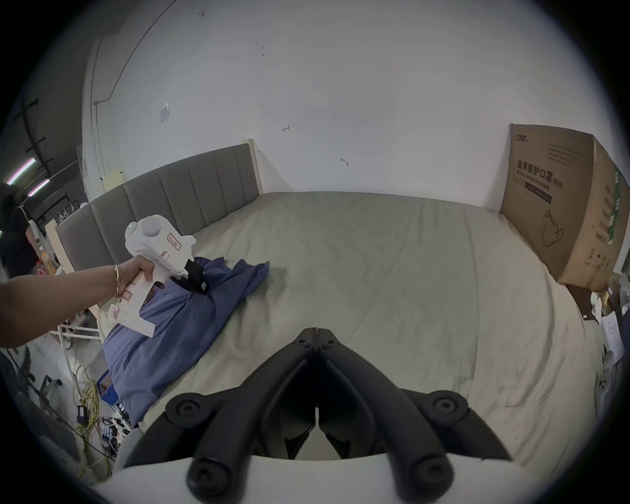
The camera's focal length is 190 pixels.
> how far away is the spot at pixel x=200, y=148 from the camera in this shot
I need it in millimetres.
about 1203 millimetres
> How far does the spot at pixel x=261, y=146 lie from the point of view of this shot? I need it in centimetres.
about 104.5 centimetres
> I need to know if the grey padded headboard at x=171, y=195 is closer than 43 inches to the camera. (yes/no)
yes
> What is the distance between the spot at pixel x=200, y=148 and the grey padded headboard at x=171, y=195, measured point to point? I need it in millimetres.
about 902 millimetres
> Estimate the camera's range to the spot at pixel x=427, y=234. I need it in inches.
about 20.9 inches
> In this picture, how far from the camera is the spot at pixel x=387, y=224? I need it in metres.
about 0.605 metres
